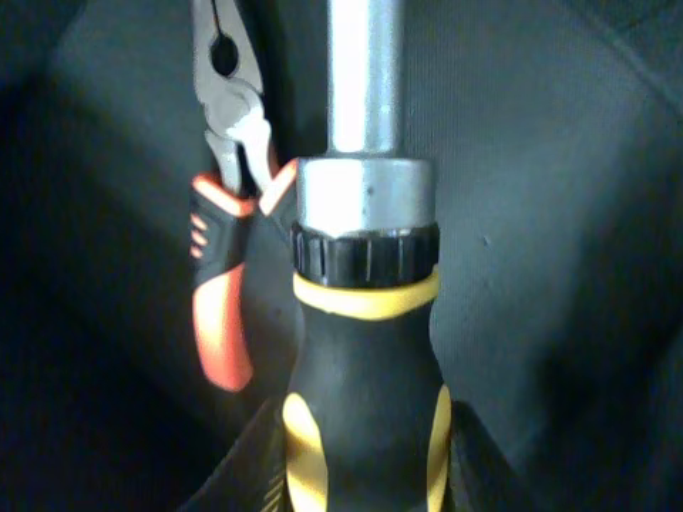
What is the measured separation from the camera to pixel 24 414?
13.0 centimetres

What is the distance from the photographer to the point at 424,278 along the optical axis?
0.228 feet

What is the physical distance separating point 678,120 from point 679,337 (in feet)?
0.210

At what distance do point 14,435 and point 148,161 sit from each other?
8.5 cm

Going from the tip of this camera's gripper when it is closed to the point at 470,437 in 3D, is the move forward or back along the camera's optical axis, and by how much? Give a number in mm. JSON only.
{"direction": "back", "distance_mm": 22}

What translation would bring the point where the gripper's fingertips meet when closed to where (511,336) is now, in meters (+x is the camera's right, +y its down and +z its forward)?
(0.049, -0.009, 0.049)

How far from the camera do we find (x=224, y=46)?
0.126 meters

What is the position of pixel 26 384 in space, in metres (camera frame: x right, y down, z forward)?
(-0.090, 0.037, 0.136)

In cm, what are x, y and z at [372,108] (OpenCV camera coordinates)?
(0.5, -2.1, 6.7)

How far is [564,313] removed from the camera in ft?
0.458

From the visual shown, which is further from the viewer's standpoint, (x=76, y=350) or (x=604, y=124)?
(x=76, y=350)

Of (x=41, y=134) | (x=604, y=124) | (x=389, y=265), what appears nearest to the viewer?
(x=389, y=265)

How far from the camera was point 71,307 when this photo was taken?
0.542 feet

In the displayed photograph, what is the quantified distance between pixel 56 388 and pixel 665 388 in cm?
18.4

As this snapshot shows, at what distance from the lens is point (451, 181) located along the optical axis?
13.5cm

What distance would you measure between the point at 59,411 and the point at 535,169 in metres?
0.154

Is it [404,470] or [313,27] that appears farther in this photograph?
[313,27]

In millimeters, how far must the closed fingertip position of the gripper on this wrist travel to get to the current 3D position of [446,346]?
60

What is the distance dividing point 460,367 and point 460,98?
0.273ft

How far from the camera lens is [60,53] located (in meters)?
0.144

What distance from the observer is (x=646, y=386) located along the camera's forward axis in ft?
0.453

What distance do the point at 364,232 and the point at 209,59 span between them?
0.086 metres

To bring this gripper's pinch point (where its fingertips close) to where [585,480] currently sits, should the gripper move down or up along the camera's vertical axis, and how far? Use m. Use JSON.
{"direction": "down", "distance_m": 0.034}

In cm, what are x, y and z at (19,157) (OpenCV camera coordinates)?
(-10.5, -3.2, 15.5)

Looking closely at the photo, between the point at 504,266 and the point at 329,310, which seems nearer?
the point at 329,310

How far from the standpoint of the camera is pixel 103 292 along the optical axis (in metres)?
0.163

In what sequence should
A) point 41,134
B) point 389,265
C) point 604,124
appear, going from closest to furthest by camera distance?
point 389,265
point 604,124
point 41,134
